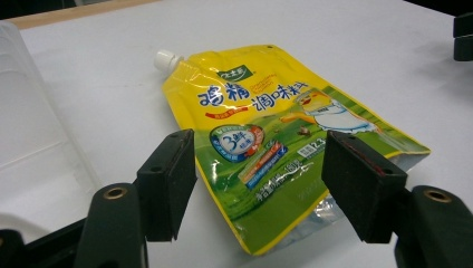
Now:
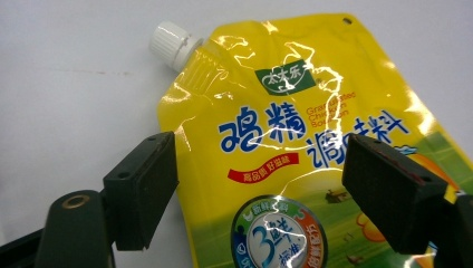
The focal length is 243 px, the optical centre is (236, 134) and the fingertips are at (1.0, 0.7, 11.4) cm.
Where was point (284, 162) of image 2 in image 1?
[239, 110]
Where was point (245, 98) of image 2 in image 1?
[212, 82]
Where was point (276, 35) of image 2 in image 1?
[227, 56]
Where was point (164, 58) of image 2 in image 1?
[163, 66]
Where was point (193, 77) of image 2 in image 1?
[180, 73]
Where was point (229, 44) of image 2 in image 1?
[199, 60]
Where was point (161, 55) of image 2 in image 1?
[160, 65]
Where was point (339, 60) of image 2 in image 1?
[266, 63]
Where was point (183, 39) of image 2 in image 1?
[172, 56]
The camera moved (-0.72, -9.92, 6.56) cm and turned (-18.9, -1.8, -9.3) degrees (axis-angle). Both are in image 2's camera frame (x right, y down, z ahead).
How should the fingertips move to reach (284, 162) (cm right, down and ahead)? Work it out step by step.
Same point in image 1: (239, 110)
Lens distortion: small
Without the rotation = (239, 110) rotated by (18.9, 1.8, 9.3) degrees = (258, 25)
Shift in y = 25 − 162 = -137 px
Pixels from centre = 25 − 134 = -109 px
Depth = (focal length × move down − pixels from centre × move ahead) / shift = (243 × (-9.92) − (-109) × 6.56) / (-137) = (-2410.56 − (-715.04)) / (-137) = -1695.52 / (-137) = 12.4 cm
Right of the camera = (x − centre x) × depth / focal length = (284 − 236) × 12.4 / 243 = 2.4 cm
Down from the camera = (y − centre y) × depth / focal length = (162 − 134) × 12.4 / 243 = 1.4 cm
From the fingertips = (right, down, depth) − fingertips = (2.4, 1.4, 12.4) − (1.0, 0.7, 11.4) = (1.4, 0.7, 1.0) cm
Between the fingers? maybe
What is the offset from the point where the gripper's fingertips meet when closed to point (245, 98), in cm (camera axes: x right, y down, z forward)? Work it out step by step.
Same point in image 1: (212, 82)
Lens distortion: small
Without the rotation = (212, 82) rotated by (18.9, 1.8, 9.3) degrees = (234, -15)
Shift in y = -15 − 98 = -113 px
Pixels from centre = -15 − 134 = -149 px
Depth = (focal length × move down − pixels from centre × move ahead) / shift = (243 × (-9.92) − (-149) × 6.56) / (-113) = (-2410.56 − (-977.44)) / (-113) = -1433.12 / (-113) = 12.7 cm
Right of the camera = (x − centre x) × depth / focal length = (245 − 236) × 12.7 / 243 = 0.5 cm
Down from the camera = (y − centre y) × depth / focal length = (98 − 134) × 12.7 / 243 = -1.9 cm
From the fingertips = (right, down, depth) − fingertips = (0.5, -1.9, 12.7) − (1.0, 0.7, 11.4) = (-0.5, -2.6, 1.3) cm
Between the fingers? no
